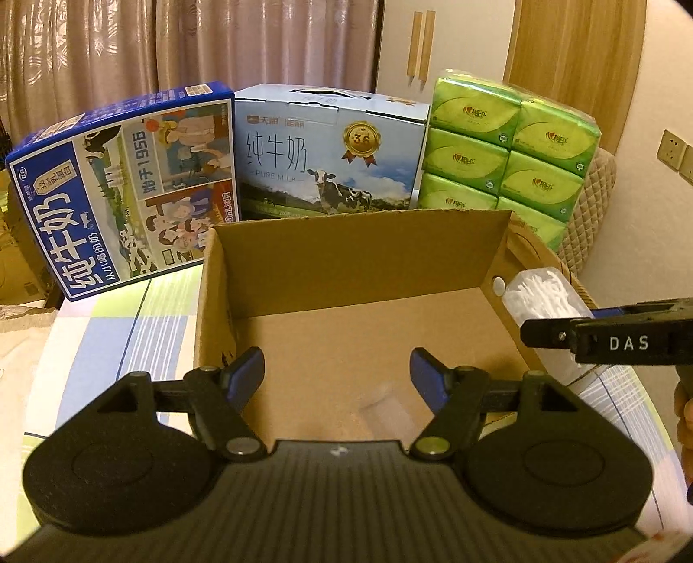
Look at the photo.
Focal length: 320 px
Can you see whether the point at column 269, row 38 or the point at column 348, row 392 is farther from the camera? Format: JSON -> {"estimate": "point at column 269, row 38"}
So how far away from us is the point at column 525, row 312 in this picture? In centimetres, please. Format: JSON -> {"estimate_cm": 20}
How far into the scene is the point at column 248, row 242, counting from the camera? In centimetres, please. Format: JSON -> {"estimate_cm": 29}
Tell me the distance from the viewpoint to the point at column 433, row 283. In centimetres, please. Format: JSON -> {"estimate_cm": 39}
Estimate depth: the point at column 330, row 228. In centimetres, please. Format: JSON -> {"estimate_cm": 30}
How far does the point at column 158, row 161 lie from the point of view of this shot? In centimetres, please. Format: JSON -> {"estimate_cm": 30}
